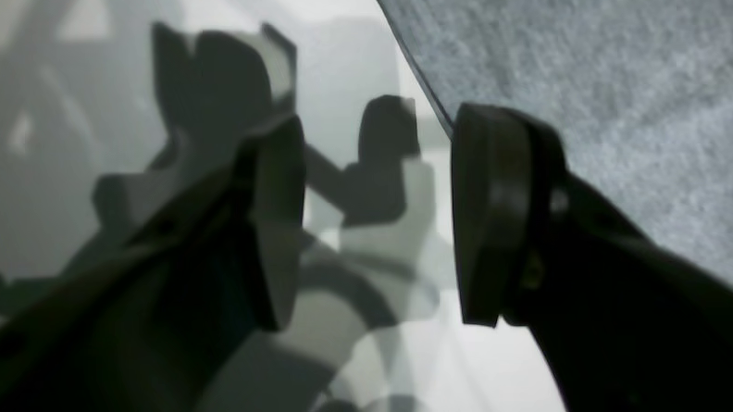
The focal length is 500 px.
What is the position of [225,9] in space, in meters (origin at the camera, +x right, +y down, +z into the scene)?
(-0.040, -0.057, 0.145)

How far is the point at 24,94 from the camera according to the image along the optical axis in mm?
152

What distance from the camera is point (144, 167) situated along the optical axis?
163mm

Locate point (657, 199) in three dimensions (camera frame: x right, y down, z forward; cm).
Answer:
(11.2, -0.3, 18.7)

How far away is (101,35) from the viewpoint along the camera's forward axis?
0.15 meters

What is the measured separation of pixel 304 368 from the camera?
0.659 feet

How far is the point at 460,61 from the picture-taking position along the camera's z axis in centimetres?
15.8

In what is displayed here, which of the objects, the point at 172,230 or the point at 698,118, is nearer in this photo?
the point at 172,230

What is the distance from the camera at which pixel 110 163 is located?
162 millimetres

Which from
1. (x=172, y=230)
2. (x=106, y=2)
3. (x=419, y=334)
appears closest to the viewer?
(x=172, y=230)

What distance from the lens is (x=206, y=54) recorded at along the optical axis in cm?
15.0

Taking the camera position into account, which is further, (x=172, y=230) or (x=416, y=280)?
(x=416, y=280)

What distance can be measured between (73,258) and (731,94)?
0.24 metres

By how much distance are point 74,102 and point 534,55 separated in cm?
14.4

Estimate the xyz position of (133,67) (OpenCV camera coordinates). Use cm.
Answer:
(-6.8, -4.1, 15.0)

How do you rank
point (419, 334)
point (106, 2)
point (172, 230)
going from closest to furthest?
1. point (172, 230)
2. point (106, 2)
3. point (419, 334)

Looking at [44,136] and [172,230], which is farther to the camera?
[44,136]

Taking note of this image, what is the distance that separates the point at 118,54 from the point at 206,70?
0.98 inches

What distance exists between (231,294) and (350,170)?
8.2cm

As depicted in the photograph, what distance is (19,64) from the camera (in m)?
0.15

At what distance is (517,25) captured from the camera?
0.515 feet

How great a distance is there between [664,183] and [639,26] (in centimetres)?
6.1

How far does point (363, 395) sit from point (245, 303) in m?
0.12
